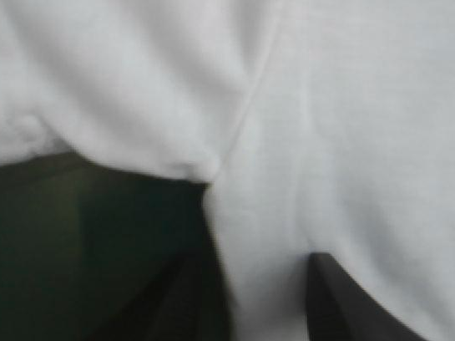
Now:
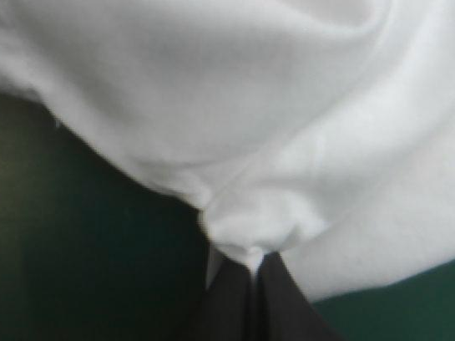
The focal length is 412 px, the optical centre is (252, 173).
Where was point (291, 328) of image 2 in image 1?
on the gripper
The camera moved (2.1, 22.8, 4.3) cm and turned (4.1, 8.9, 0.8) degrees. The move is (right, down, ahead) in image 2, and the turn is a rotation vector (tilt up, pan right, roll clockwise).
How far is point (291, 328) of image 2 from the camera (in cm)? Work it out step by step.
In image 1: it moves with the camera, so can't triangulate
Estimated depth ≈ 7.8 cm
